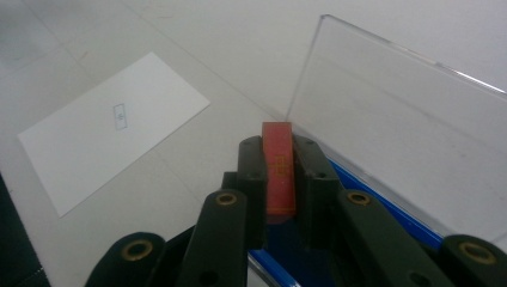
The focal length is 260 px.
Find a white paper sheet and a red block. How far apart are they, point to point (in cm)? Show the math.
White paper sheet: at (86, 141), depth ≈ 22.8 cm
Red block: at (276, 130), depth ≈ 10.7 cm
Gap across the image ≈ 15.6 cm
Depth gap = 22.8 − 10.7 = 12.1 cm
Distance = √(gap across the image² + depth gap²) = √(15.6² + 12.1²) = 19.7 cm
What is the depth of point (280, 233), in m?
0.158
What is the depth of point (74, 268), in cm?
17.5
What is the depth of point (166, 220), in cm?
18.6
